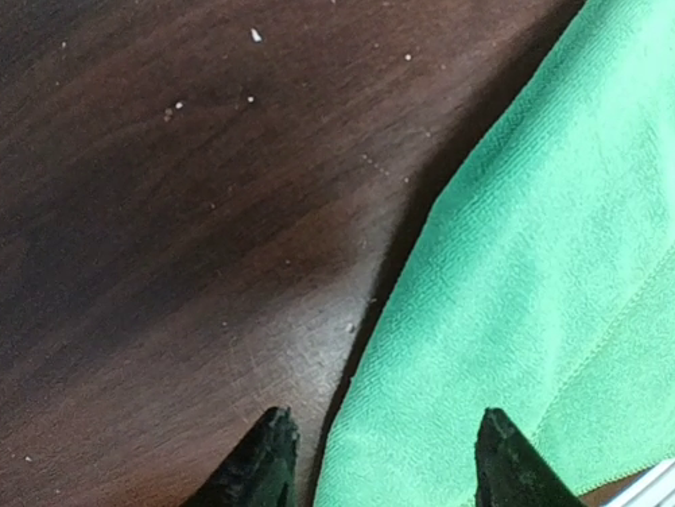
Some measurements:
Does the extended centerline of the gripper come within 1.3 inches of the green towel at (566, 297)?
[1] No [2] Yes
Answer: [1] No
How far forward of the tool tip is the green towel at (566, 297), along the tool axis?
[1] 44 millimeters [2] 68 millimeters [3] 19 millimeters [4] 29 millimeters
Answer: [2] 68 millimeters
